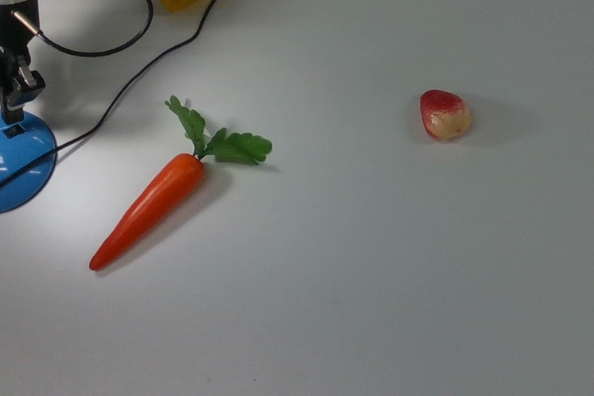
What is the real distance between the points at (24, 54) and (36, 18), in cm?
4.1
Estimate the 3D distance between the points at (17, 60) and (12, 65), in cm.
0.8
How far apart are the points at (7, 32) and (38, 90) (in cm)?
7.5
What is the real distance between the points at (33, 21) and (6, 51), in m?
0.04
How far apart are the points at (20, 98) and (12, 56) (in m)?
0.05
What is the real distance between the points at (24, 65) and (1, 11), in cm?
6.9
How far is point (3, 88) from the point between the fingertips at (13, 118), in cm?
6.4
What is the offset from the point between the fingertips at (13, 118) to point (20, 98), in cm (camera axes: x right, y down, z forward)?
4.3, -2.0, -7.1
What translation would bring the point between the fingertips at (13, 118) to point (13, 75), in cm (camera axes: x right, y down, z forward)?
3.6, -4.6, -7.4
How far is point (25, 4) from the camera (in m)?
0.75
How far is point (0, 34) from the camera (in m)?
0.74
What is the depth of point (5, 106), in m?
0.83
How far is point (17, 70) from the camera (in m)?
0.77
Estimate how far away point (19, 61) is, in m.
0.77
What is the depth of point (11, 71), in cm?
78.1
